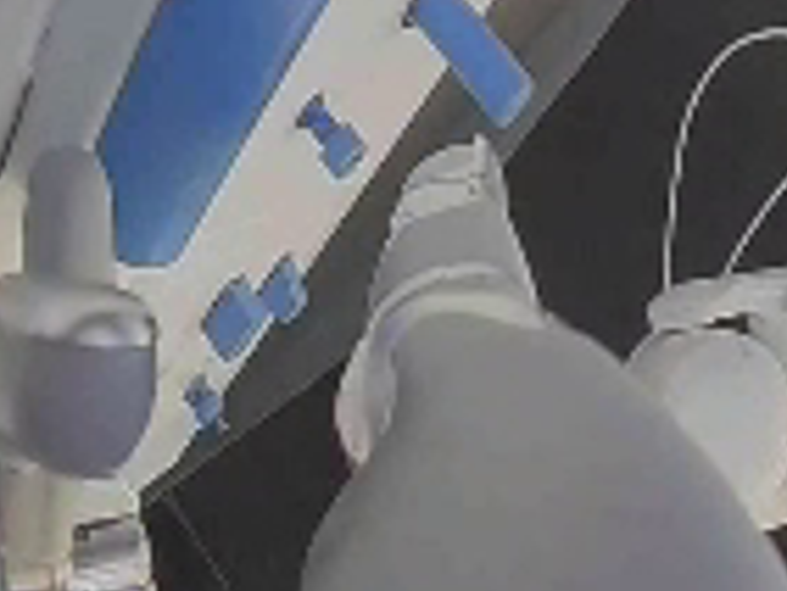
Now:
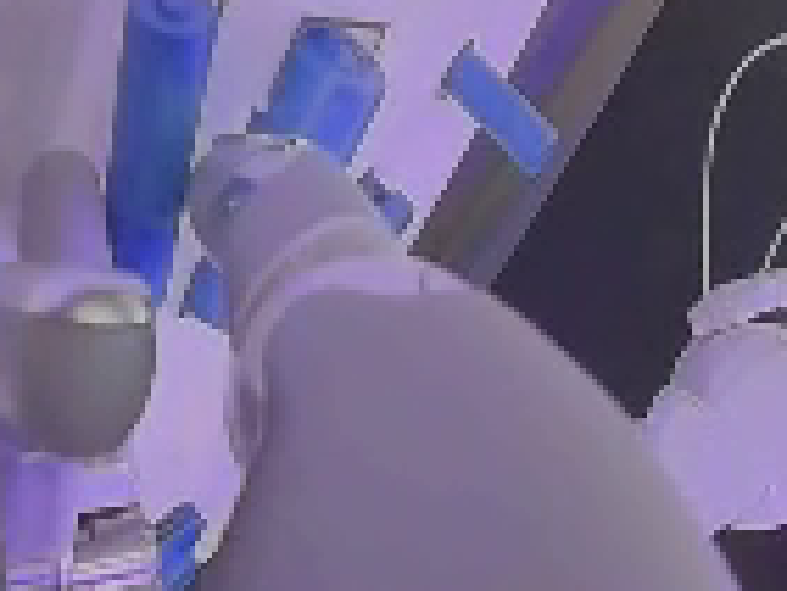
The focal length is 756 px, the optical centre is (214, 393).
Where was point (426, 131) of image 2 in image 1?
[389, 59]
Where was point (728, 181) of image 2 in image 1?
[698, 172]
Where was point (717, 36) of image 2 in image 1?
[700, 18]
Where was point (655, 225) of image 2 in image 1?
[618, 204]
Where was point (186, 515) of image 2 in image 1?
hidden
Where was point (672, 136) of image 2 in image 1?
[644, 115]
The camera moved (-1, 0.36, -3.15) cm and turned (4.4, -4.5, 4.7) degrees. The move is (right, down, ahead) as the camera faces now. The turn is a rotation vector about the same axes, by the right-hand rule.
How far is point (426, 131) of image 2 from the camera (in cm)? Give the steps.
Match in image 1: (389, 59)
Lens distortion: too large to triangulate
Depth ≈ 28.4 cm
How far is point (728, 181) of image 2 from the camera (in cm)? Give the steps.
Match in image 1: (698, 172)
Lens distortion: too large to triangulate
Depth ≈ 58.3 cm
